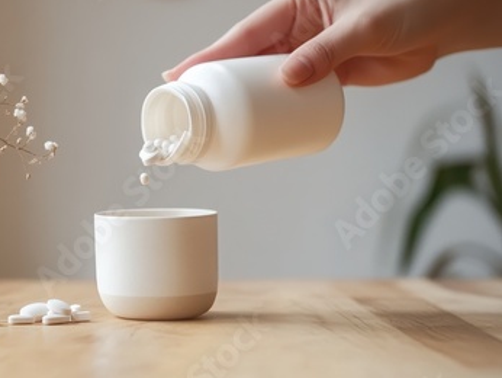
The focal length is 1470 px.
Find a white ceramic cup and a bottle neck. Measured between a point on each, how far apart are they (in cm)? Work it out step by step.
White ceramic cup: at (157, 262), depth ≈ 78.4 cm
Bottle neck: at (177, 119), depth ≈ 83.5 cm
Difference across the image ≈ 7.9 cm
Depth difference = 83.5 - 78.4 = 5.1 cm
Distance = √(difference across the image² + depth difference²) = √(7.9² + 5.1²) = 9.4 cm
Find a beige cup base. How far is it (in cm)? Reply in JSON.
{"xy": [158, 306], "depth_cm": 78.9}
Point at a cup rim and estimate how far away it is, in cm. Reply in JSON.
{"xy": [155, 212], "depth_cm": 84.9}
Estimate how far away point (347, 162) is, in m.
1.27
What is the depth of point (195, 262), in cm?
79.1
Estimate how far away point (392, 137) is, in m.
1.27
